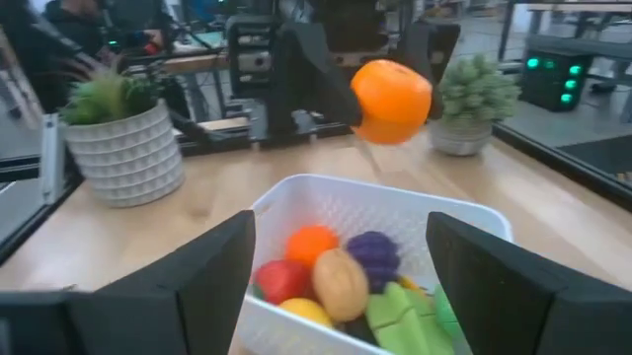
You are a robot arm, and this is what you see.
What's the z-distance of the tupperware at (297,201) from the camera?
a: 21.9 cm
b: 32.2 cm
b
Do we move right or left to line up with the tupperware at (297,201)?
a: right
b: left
b
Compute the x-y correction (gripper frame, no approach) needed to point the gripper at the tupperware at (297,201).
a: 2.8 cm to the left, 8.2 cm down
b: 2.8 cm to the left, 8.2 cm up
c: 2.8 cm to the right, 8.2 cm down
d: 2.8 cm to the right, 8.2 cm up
a
